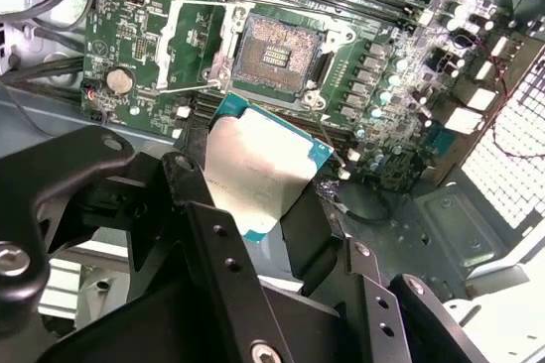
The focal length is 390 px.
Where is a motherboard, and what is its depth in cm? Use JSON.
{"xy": [360, 49], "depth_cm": 29.6}
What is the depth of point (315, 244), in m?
0.13
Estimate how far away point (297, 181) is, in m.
0.15
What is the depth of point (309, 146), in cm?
14.6
